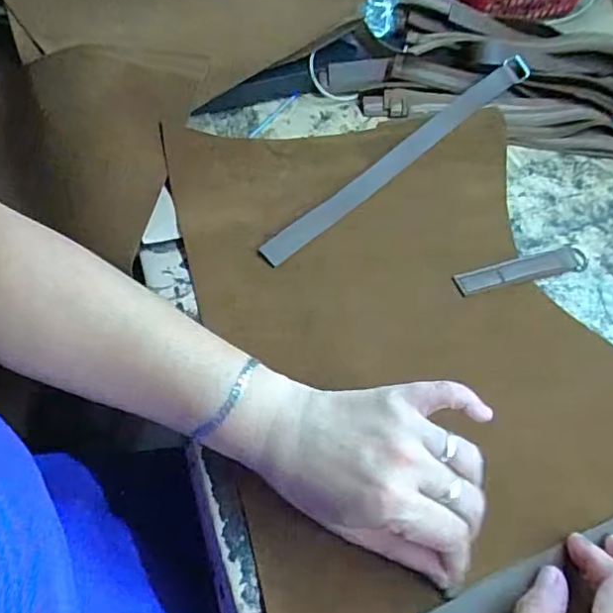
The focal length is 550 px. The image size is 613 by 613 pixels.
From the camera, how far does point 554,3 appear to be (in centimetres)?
64.6

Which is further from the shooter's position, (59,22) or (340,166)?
(59,22)

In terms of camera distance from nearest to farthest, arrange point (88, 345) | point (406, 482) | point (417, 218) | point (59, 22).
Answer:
point (406, 482) < point (88, 345) < point (417, 218) < point (59, 22)

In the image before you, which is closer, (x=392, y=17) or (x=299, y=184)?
(x=299, y=184)

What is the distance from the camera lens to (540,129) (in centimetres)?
53.0

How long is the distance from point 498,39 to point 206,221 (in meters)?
0.355

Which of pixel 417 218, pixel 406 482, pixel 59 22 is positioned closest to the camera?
pixel 406 482

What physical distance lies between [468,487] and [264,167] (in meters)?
0.325

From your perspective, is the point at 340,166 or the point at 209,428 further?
the point at 340,166

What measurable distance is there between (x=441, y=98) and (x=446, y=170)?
99 millimetres

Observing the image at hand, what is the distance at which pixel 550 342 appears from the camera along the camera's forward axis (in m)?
0.391

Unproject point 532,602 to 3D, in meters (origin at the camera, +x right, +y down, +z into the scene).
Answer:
(0.113, 0.148, 0.281)

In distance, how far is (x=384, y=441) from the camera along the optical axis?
0.276 meters

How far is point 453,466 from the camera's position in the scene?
11.14 inches

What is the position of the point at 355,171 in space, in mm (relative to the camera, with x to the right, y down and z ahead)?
(43, -119, 486)

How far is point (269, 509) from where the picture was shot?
0.321 m

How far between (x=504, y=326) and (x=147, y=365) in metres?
0.247

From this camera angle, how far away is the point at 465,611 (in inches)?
11.30

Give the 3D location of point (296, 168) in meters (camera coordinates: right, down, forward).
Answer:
(-0.009, -0.124, 0.494)

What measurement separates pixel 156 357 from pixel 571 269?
1.053 feet

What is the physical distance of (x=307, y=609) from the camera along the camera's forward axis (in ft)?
0.947

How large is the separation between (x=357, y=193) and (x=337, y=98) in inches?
5.57

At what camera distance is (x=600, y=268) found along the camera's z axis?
433 millimetres
